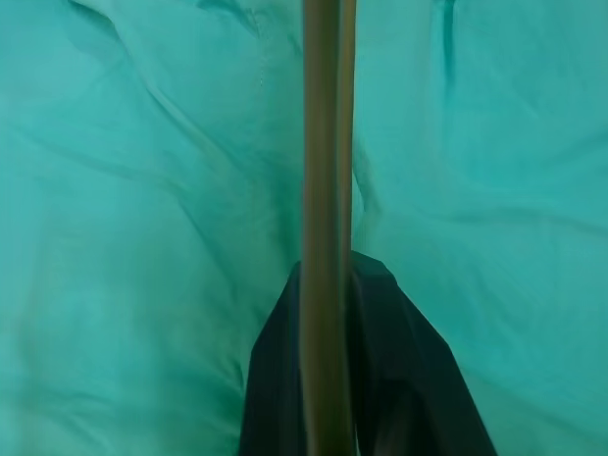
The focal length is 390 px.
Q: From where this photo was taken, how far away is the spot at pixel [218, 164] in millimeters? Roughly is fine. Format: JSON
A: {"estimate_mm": 120}
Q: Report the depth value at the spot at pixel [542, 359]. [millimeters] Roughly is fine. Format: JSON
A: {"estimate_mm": 102}
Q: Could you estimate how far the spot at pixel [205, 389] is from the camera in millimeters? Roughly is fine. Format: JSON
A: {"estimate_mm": 102}
